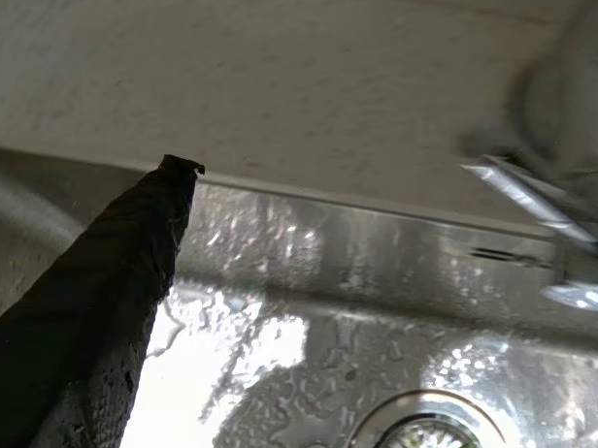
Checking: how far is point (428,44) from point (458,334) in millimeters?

233

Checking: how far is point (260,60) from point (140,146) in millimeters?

58

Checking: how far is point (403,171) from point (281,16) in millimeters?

79

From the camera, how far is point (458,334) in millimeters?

421

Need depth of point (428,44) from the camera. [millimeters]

249

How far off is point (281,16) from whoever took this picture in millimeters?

256

